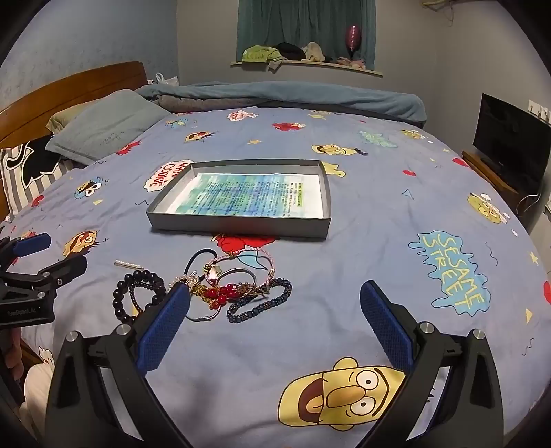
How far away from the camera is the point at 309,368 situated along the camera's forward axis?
16.1cm

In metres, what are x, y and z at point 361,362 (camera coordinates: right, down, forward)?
(0.085, 0.131, 0.159)

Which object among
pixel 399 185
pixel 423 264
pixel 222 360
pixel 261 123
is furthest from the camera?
pixel 261 123

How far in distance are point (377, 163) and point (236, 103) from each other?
2.969 feet

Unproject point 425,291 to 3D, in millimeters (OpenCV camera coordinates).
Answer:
(195, 84, 211)

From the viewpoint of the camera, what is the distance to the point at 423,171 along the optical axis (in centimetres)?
46.7

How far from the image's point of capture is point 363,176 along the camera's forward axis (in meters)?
0.439

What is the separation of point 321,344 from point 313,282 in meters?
0.077

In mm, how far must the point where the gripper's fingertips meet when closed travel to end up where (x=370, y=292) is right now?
59

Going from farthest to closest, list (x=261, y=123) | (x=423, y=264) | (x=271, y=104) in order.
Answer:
(x=271, y=104)
(x=261, y=123)
(x=423, y=264)

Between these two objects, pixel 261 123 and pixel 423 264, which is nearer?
pixel 423 264

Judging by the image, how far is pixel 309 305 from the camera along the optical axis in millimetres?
213

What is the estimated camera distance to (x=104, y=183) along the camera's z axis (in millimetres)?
469

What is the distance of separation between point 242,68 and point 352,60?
4.341 ft

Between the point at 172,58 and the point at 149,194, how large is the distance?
89.61 inches

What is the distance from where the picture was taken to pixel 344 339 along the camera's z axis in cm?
17.9

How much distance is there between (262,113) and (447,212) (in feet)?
3.014

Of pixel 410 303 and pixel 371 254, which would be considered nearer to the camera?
pixel 410 303

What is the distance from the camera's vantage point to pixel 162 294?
22.9 cm

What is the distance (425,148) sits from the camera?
622mm

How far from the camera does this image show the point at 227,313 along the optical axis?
0.209 metres

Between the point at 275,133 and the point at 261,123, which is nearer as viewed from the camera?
the point at 275,133

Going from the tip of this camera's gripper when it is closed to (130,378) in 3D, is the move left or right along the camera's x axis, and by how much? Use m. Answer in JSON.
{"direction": "left", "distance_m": 0.042}

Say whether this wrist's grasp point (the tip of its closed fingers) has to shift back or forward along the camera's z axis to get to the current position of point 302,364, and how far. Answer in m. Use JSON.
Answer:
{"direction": "forward", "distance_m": 0.036}

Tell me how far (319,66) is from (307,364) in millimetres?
2412

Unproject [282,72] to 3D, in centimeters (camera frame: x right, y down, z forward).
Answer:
(10.5, -161.6, 181.4)

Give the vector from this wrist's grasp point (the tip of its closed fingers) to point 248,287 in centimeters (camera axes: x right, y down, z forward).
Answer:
(-2.9, 3.4, 10.4)
